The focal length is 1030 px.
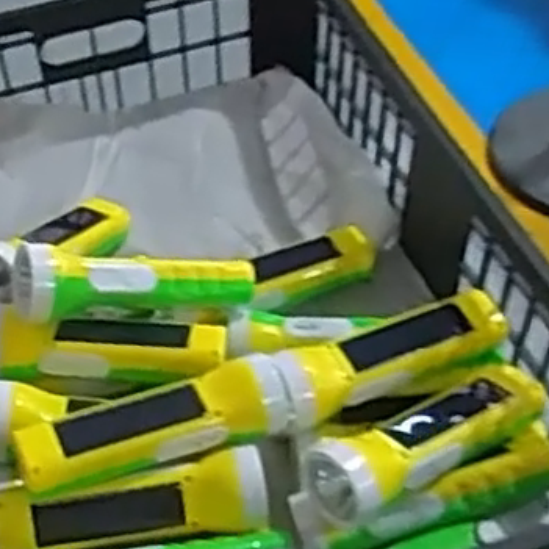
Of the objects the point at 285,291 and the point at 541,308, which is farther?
the point at 285,291

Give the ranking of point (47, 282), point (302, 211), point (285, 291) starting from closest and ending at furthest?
point (47, 282), point (285, 291), point (302, 211)

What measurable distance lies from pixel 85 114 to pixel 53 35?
83 millimetres

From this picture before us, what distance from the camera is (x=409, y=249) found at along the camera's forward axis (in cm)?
87.4

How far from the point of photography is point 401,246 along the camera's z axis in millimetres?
879

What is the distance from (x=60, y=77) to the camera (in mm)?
958

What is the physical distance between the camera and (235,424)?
648 mm

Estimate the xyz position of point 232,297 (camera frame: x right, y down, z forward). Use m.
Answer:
(-0.031, 0.017, 0.759)

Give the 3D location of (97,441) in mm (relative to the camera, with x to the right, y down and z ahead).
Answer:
(-110, 104, 629)

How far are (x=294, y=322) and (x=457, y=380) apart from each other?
0.13 metres

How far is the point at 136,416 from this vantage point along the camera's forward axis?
0.64 metres

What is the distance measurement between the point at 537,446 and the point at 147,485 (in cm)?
24.8

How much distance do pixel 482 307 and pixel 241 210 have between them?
278 millimetres

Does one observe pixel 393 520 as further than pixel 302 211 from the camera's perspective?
No

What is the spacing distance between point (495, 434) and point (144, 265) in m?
0.26

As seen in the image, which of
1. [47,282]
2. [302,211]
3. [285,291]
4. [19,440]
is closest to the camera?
[19,440]

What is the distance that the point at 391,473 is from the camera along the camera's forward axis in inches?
24.85

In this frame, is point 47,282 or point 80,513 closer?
point 80,513

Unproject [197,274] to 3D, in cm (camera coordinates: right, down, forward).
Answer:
(-5.5, 0.0, 74.3)

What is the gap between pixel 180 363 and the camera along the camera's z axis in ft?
2.32

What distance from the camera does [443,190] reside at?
0.80m

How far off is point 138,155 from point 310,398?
37.6 cm

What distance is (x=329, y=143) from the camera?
0.96 meters
